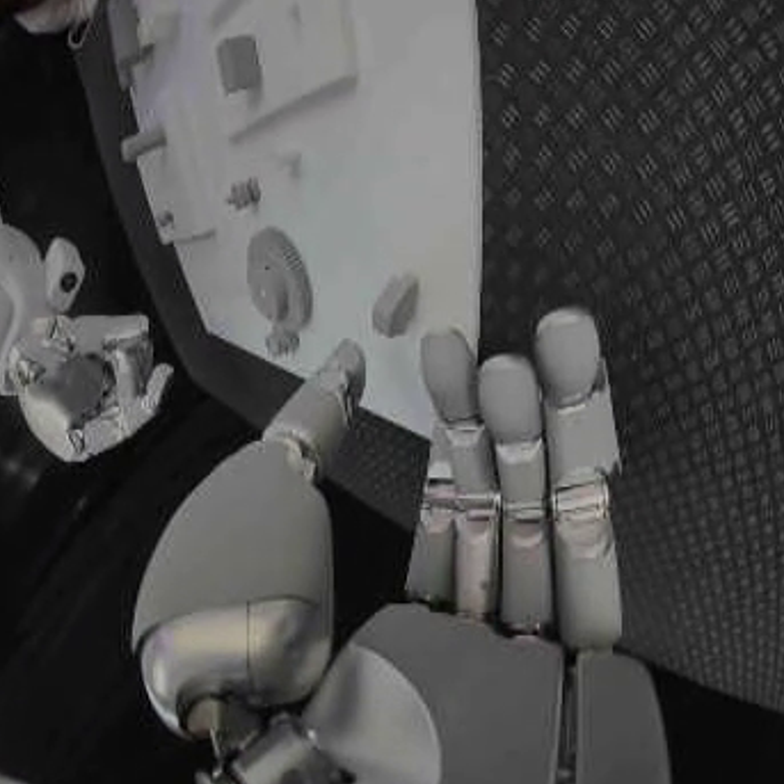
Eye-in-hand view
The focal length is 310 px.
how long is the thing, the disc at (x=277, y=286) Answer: 74 mm
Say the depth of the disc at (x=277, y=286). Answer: 180 mm
